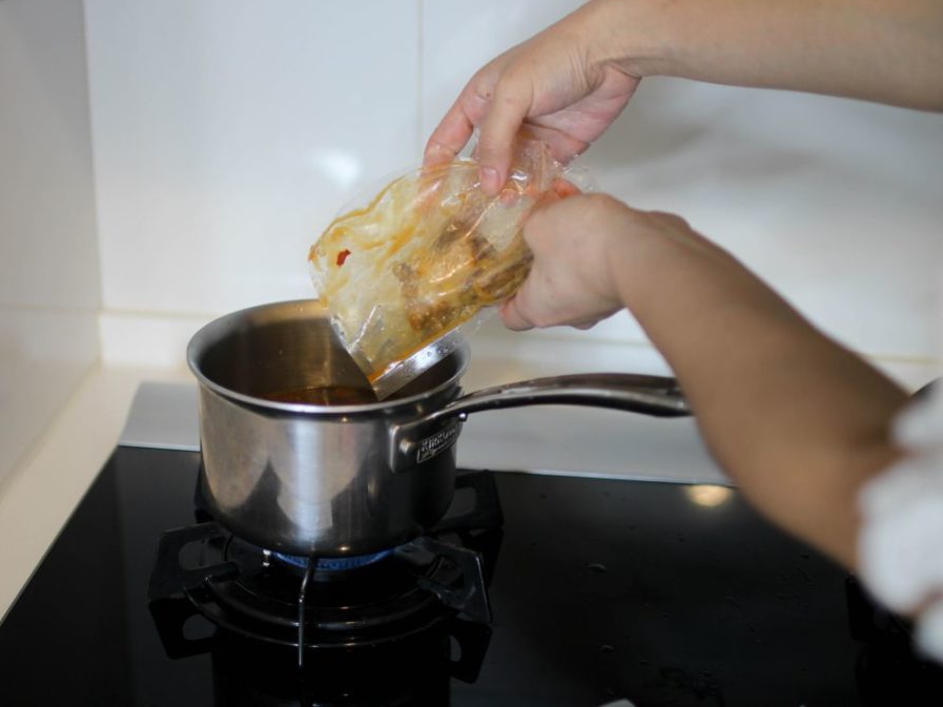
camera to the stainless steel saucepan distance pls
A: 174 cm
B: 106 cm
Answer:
B
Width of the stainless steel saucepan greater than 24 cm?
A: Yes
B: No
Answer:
B
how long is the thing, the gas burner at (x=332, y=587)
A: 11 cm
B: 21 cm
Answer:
B
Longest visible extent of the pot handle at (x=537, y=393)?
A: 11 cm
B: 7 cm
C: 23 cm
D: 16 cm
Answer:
D
